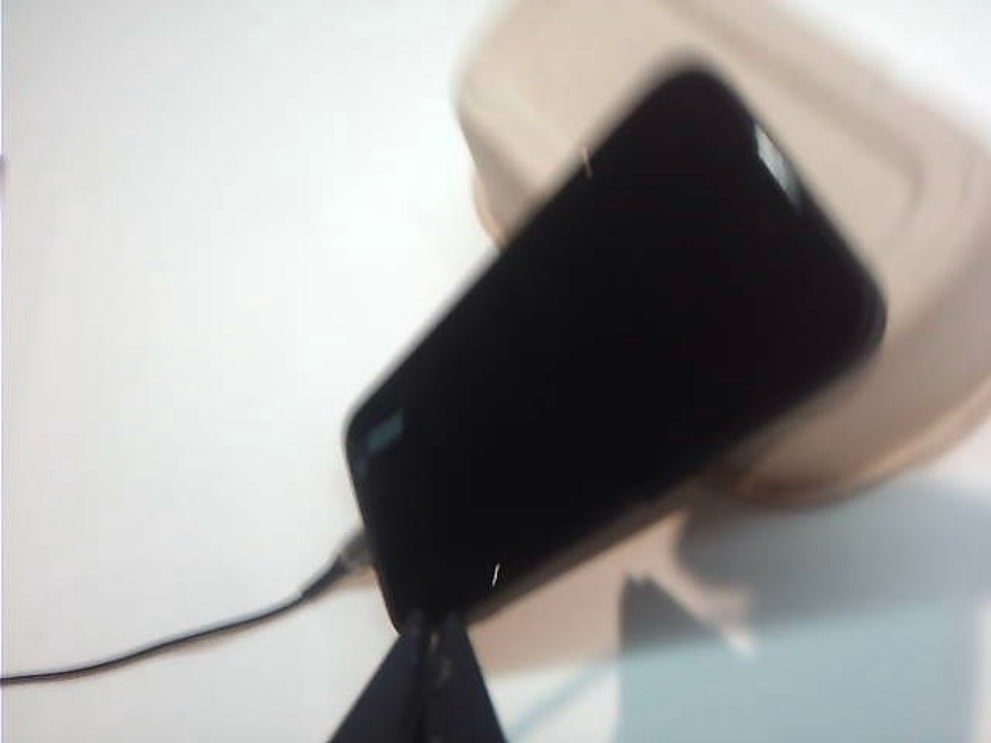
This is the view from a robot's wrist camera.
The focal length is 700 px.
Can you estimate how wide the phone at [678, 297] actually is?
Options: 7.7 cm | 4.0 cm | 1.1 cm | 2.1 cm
7.7 cm
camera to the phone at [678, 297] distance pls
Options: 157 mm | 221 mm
157 mm
